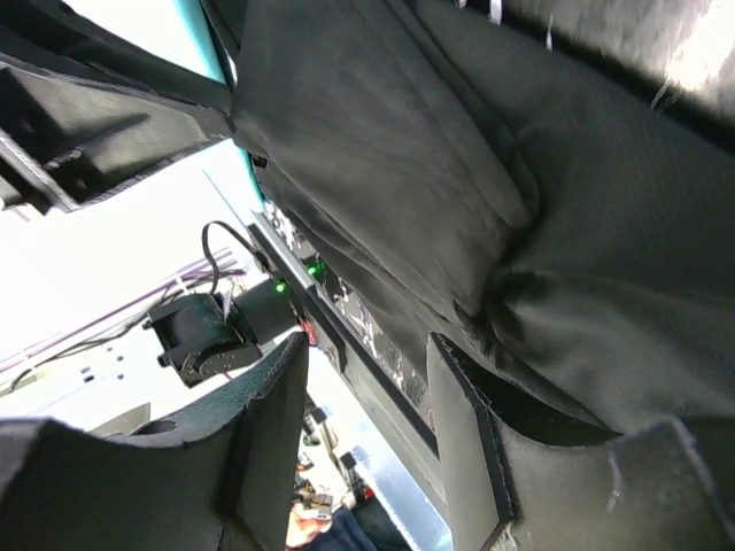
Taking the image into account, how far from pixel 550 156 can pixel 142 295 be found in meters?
0.82

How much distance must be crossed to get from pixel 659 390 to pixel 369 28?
0.13 metres

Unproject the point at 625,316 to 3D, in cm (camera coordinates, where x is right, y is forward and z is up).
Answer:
(6.7, 11.7, -0.9)

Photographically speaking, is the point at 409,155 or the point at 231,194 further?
the point at 231,194

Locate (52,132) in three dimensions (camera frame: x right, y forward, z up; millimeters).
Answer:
(-140, 194, 65)

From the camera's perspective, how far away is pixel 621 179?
0.10 metres

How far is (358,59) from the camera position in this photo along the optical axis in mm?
141

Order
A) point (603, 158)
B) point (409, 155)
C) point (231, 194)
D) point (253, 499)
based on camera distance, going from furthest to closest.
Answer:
point (231, 194), point (409, 155), point (603, 158), point (253, 499)

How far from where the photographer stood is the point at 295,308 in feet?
1.58

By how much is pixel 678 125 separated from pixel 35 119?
0.23 m

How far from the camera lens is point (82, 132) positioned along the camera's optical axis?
19.6 cm

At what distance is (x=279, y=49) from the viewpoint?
173 mm

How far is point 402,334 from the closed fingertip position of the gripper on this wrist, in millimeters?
133

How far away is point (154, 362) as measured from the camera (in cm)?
43.4

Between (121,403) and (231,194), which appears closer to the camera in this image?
(121,403)

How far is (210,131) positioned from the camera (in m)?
0.20

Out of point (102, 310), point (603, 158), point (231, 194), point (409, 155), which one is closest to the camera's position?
point (603, 158)

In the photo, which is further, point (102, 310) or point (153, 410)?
point (102, 310)

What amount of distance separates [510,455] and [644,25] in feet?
0.29

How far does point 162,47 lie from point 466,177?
0.34 m

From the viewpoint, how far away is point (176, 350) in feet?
1.39

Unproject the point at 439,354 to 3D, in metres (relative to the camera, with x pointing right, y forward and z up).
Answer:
(0.019, 0.126, -0.021)

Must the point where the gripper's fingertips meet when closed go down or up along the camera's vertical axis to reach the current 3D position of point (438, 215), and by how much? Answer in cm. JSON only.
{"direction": "up", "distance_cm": 4.0}

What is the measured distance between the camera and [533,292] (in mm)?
140

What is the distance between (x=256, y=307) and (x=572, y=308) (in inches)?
15.35

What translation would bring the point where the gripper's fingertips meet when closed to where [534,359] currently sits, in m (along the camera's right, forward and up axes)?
(0.061, 0.014, -0.010)

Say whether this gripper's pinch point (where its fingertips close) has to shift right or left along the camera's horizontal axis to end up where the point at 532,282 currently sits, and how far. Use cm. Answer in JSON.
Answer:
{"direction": "right", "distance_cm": 5.1}
